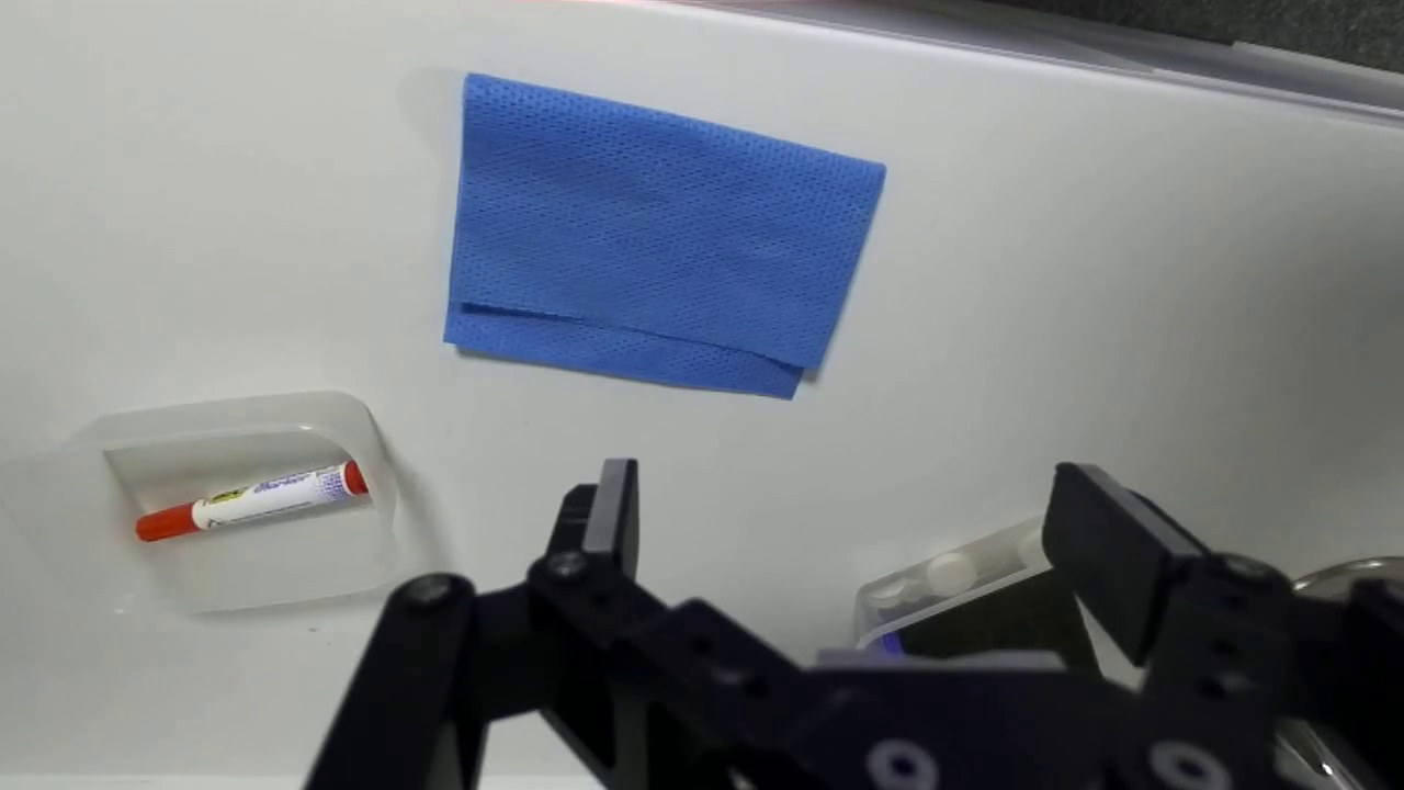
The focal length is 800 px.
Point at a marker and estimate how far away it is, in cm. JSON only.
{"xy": [270, 498], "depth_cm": 42.3}
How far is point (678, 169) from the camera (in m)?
0.354
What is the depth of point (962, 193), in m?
0.383
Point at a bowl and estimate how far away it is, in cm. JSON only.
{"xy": [242, 420], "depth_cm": 41.8}
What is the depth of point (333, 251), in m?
0.374
